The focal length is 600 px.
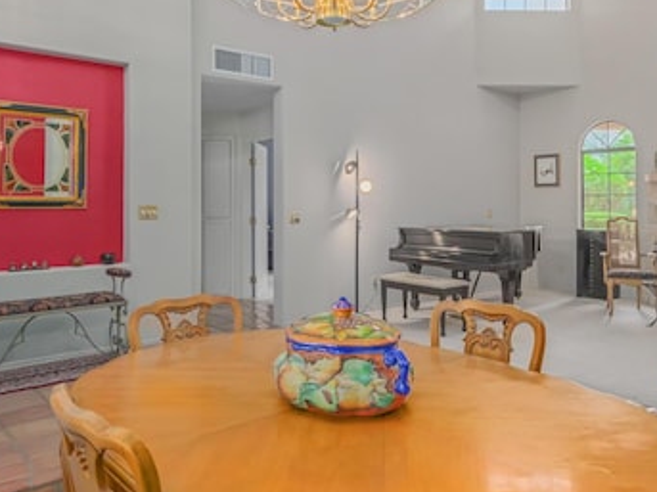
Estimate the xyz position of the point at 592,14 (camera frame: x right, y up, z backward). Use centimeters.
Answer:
(348, 305, -744)

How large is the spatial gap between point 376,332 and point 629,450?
0.62 meters

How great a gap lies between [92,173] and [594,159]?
603 cm

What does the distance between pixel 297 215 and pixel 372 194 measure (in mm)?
1074

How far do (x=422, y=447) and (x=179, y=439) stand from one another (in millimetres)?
538

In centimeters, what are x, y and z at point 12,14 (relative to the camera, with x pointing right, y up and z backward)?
(-219, 162, -421)

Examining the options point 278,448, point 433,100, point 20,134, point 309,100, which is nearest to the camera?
point 278,448

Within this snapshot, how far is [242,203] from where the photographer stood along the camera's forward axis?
7.35 metres

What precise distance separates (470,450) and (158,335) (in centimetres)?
423

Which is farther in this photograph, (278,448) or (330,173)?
(330,173)

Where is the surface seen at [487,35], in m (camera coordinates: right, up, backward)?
(2.13, 2.82, -7.70)

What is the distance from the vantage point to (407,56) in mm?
7039

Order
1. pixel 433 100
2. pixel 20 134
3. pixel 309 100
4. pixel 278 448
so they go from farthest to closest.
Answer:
pixel 433 100, pixel 309 100, pixel 20 134, pixel 278 448

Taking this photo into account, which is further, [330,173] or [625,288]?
[625,288]

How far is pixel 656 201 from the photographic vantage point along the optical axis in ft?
22.8

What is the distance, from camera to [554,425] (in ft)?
4.76

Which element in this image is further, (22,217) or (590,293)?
(590,293)

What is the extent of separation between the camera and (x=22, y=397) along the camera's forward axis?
3.86m

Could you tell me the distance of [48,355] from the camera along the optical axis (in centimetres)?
466

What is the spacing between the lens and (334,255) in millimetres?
6496

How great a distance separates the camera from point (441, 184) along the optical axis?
7.52 metres

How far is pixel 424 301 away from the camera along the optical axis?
290 inches

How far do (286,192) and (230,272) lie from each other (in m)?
1.81
